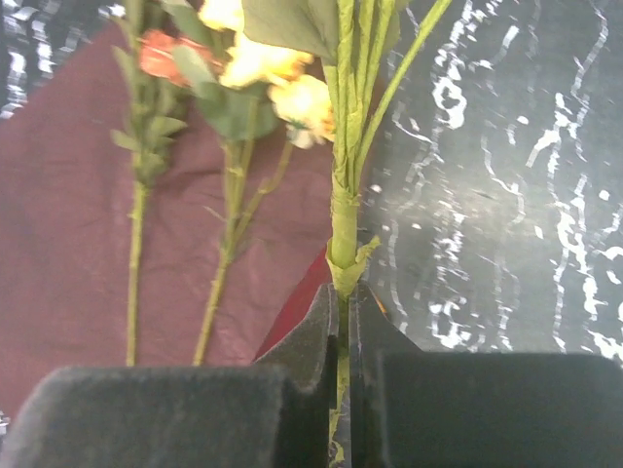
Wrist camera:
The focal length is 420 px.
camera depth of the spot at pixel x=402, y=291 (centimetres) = 37
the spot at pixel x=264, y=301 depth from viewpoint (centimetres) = 40
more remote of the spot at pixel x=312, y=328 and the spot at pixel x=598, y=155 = spot at pixel x=598, y=155
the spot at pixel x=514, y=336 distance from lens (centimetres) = 34
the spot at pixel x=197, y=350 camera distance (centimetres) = 42
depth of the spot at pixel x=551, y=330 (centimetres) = 33
